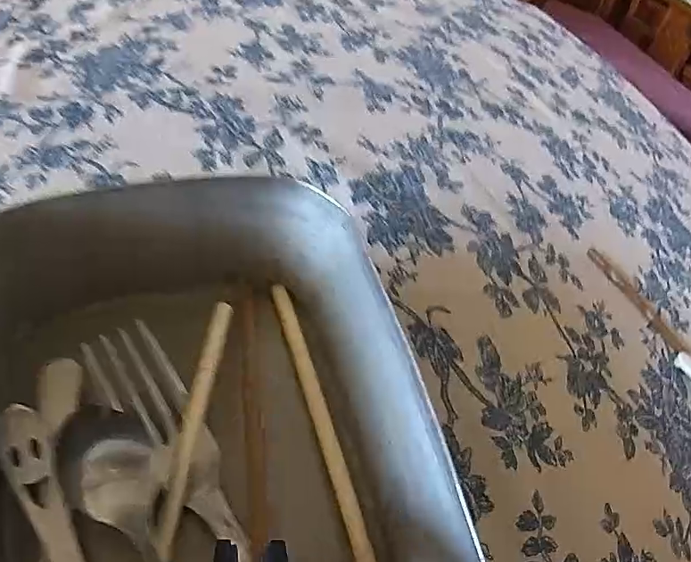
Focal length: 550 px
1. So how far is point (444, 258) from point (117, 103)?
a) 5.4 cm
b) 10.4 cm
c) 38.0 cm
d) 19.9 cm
d) 19.9 cm
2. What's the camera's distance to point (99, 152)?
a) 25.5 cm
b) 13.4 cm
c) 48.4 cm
a) 25.5 cm
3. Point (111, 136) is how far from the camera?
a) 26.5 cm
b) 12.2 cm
a) 26.5 cm
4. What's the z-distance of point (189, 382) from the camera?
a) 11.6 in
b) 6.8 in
b) 6.8 in
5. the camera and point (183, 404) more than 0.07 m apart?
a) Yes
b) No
a) Yes
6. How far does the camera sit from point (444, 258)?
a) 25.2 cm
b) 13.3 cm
a) 25.2 cm
